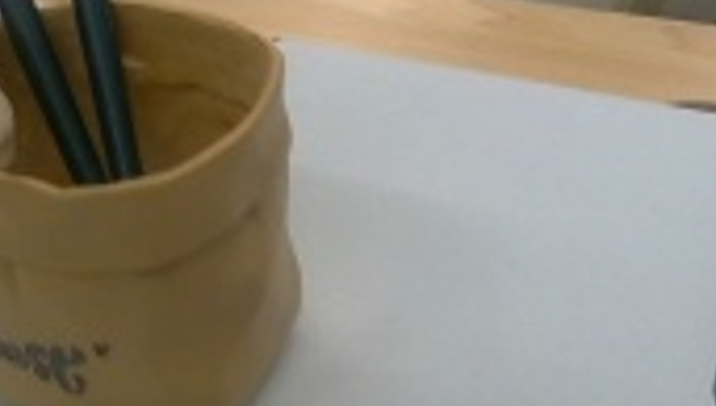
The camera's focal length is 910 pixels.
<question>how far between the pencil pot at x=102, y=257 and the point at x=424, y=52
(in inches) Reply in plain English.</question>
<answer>They're about 9.9 in apart.</answer>
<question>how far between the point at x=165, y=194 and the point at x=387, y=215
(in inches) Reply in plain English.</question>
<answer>They're about 4.8 in apart.</answer>
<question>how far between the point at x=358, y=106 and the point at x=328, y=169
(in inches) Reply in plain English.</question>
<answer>They're about 1.5 in apart.</answer>
